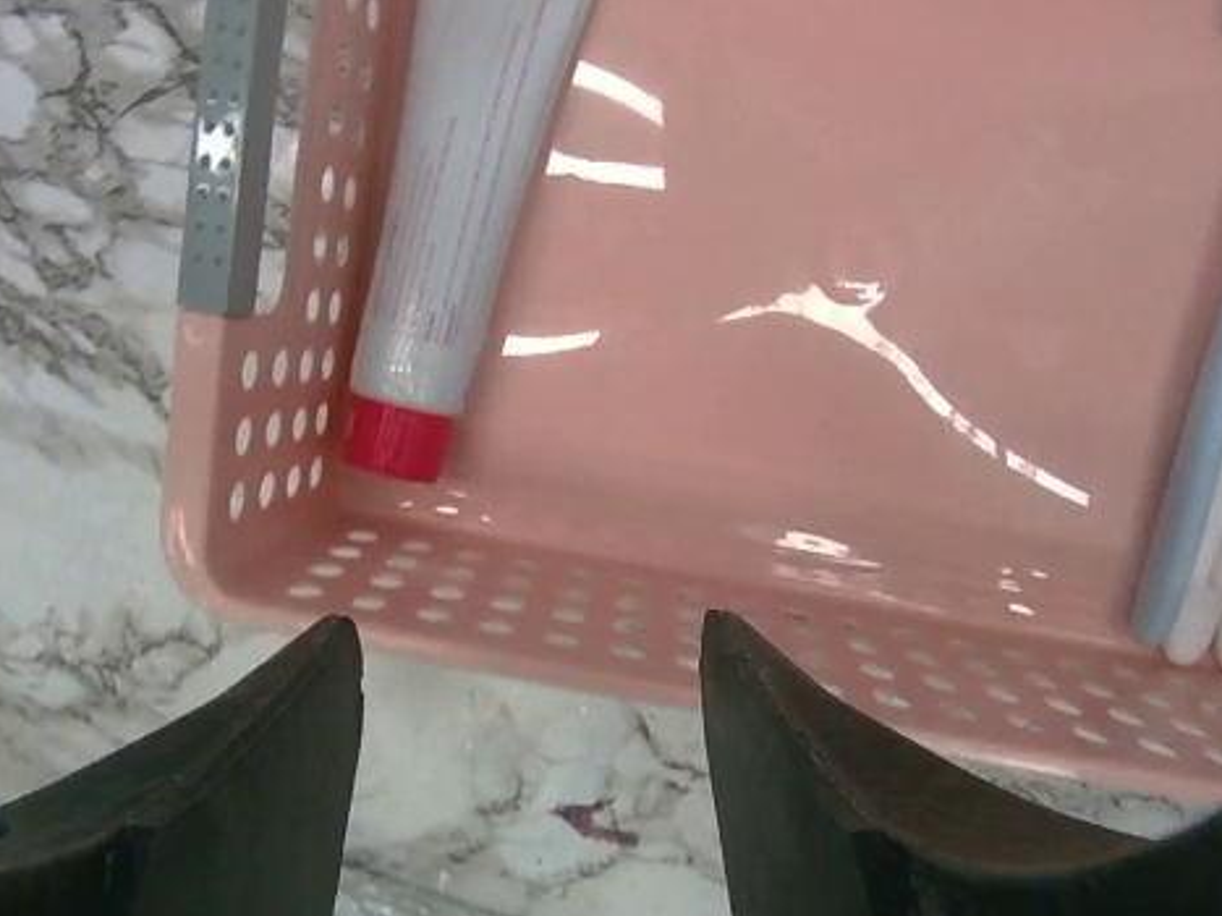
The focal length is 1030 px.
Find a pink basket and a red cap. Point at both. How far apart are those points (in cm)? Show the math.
Pink basket: at (872, 260), depth ≈ 27.6 cm
Red cap: at (396, 443), depth ≈ 26.3 cm
Gap in the image plane ≈ 13.6 cm
Depth gap = 27.6 - 26.3 = 1.3 cm
Straight-line distance = √(gap in the image plane² + depth gap²) = √(13.6² + 1.3²) = 13.7 cm
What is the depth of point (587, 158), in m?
0.277
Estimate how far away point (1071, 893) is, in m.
0.043
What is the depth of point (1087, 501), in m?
0.284
